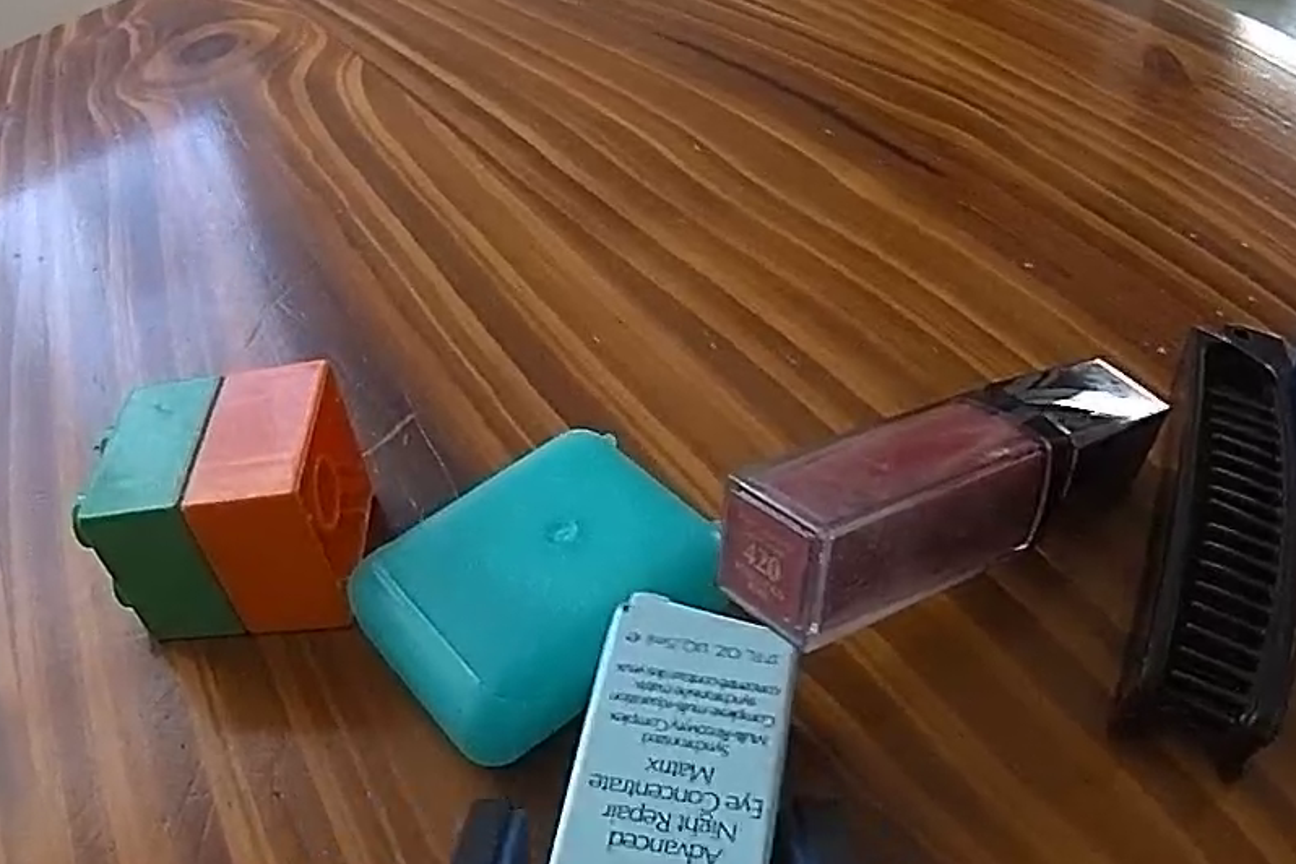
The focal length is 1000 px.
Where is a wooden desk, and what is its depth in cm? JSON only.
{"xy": [822, 138], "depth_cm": 26.1}
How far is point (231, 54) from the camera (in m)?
0.352
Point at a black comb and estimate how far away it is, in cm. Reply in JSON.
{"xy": [1220, 561], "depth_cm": 13.9}
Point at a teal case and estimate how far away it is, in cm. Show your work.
Location: (530, 593)
Edge pixels: (406, 688), (666, 486)
Size in the image = √((666 − 406)² + (688 − 486)²) = 329 px
True size ≈ 4.8 cm
Depth = focal length × true size / size in the image = 1000 × 4.8 / 329 = 14.6 cm
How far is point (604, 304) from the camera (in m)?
0.211
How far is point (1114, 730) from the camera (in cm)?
13.7
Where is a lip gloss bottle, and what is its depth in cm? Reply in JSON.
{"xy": [920, 496], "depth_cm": 12.4}
